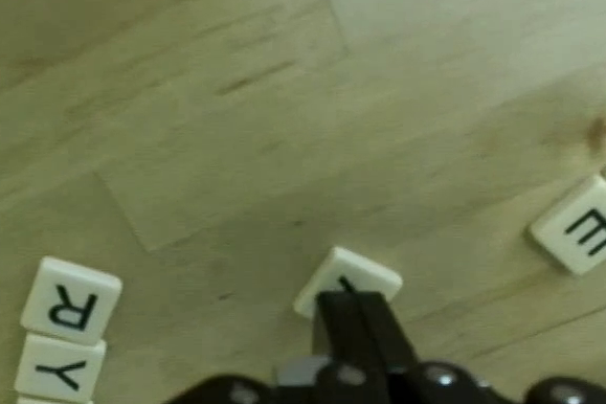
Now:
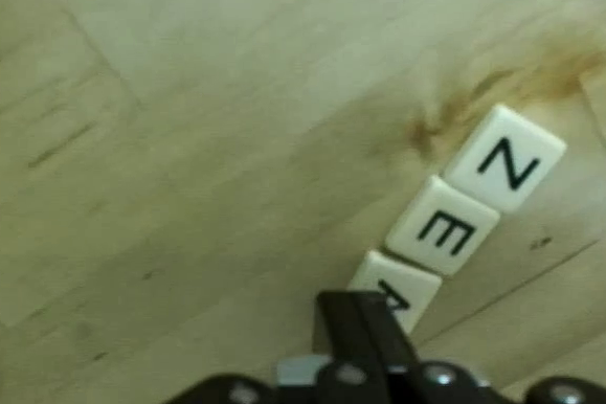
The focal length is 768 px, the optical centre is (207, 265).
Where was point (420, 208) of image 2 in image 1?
[577, 203]
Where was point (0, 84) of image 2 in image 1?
[220, 2]
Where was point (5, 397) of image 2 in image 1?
[123, 321]
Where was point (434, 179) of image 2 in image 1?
[597, 176]
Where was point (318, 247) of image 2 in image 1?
[466, 224]
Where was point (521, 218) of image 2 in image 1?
out of view
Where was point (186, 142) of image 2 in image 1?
[378, 96]
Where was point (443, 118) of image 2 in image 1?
out of view
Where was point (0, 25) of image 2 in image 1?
out of view
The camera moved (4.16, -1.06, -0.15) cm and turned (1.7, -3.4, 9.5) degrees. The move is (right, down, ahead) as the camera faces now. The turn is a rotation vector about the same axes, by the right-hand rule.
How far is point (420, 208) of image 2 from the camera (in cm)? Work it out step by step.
Match in image 1: (577, 203)
Lens distortion: small
With the camera's turn undone = (577, 203) rotated by (-1.7, 3.4, -9.5) degrees = (619, 159)
Parallax in x = 619 − 420 = 199 px
Pixels from centre = 619 − 207 = 412 px
Depth = (focal length × move right − pixels from centre × move ahead) / parallax = (768 × 4.16 − 412 × (-0.15)) / 199 = (3194.88 − (-61.8)) / 199 = 3256.68 / 199 = 16.4 cm
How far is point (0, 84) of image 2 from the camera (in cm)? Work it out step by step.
Match in image 1: (220, 2)
Lens distortion: small
With the camera's turn undone = (220, 2) rotated by (-1.7, 3.4, -9.5) degrees = (224, 25)
Parallax in x = 224 − 0 = 224 px
Pixels from centre = 224 − 207 = 17 px
Depth = (focal length × move right − pixels from centre × move ahead) / parallax = (768 × 4.16 − 17 × (-0.15)) / 224 = (3194.88 − (-2.55)) / 224 = 3197.43 / 224 = 14.3 cm
